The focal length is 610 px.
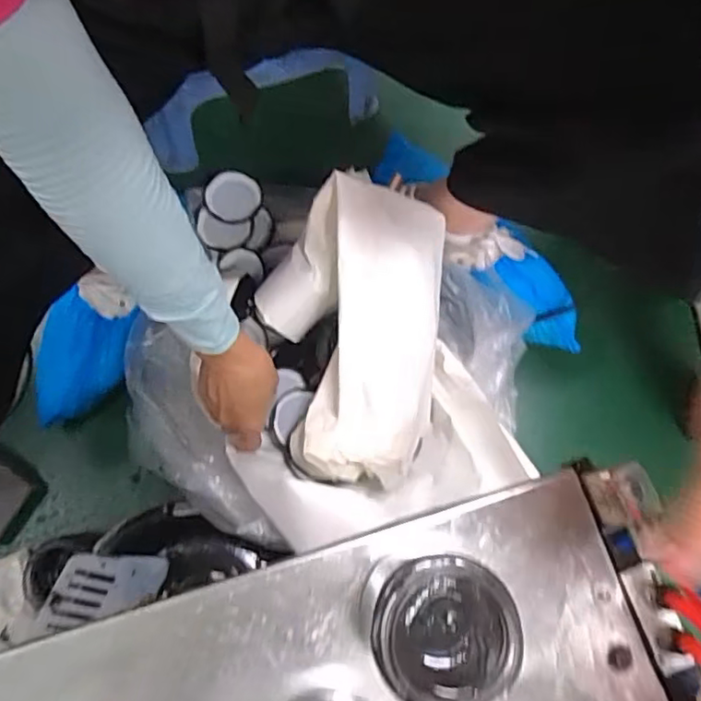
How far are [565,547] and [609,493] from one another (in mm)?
38

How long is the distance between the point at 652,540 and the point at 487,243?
0.35 meters

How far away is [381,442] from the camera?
53.3 centimetres

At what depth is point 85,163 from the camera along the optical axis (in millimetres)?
312

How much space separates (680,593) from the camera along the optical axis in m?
0.32

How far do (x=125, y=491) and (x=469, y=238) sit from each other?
1.437 feet

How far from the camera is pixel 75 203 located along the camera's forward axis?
327 millimetres

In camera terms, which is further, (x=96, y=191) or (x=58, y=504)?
(x=58, y=504)

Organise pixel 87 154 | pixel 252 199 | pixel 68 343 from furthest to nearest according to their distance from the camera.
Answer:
pixel 252 199 > pixel 68 343 > pixel 87 154

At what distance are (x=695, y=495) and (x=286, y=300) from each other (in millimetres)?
415

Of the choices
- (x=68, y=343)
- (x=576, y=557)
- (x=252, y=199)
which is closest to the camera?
(x=576, y=557)

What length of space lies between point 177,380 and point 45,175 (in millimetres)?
325

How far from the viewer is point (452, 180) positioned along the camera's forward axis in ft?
1.88

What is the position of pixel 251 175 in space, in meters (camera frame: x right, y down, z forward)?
(-0.116, -0.203, 0.691)

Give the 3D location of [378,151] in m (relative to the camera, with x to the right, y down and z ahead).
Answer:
(0.034, -0.249, 0.750)

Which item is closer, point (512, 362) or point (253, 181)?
point (512, 362)

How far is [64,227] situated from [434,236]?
349mm

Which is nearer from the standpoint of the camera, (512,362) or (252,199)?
(512,362)

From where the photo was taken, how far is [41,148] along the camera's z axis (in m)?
0.29

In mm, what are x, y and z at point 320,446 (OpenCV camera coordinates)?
(-28, 85, 549)

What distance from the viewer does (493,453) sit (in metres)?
0.56

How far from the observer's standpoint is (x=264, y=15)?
39.4cm

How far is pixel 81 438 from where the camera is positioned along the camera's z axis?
0.65 meters
